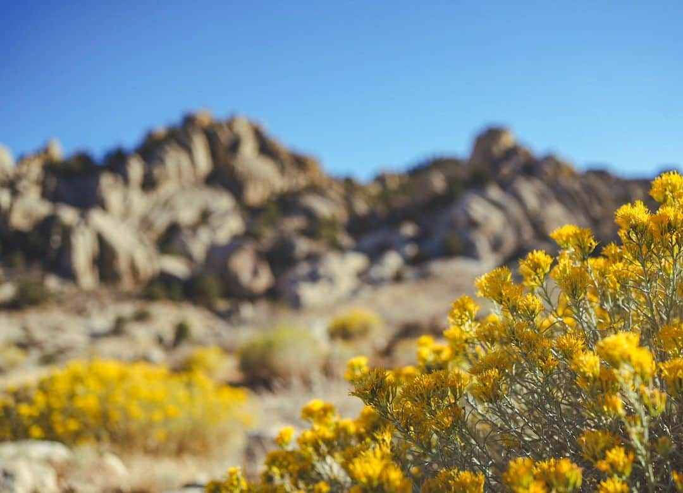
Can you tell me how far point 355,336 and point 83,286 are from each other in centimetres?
2575

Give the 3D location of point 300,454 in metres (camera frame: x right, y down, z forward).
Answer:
(-0.22, 1.13, 2.20)

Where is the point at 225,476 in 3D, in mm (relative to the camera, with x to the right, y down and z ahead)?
(-631, 1253, 2193)

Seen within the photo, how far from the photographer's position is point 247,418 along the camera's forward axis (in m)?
5.28

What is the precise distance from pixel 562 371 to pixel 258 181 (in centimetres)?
5010

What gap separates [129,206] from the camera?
40750mm

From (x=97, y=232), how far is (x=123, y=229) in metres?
2.23

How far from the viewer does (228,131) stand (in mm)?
53750

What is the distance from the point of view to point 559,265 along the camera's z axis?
1798 millimetres

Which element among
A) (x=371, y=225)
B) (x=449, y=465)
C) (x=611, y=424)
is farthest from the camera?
(x=371, y=225)

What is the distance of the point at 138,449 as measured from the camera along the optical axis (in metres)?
4.60

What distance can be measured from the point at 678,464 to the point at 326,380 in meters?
7.66

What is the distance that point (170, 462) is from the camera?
4516mm

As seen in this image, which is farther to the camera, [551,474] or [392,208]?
[392,208]

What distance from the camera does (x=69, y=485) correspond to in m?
3.64

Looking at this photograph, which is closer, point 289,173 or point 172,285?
point 172,285

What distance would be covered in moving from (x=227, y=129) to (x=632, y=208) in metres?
57.0

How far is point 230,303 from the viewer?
3008 centimetres

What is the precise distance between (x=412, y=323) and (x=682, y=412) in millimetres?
12315

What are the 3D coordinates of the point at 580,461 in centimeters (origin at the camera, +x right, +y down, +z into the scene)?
(87, 78, 147)

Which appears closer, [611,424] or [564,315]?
[611,424]

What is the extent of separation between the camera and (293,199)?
47.1 metres

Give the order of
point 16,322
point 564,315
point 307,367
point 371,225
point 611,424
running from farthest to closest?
1. point 371,225
2. point 16,322
3. point 307,367
4. point 564,315
5. point 611,424
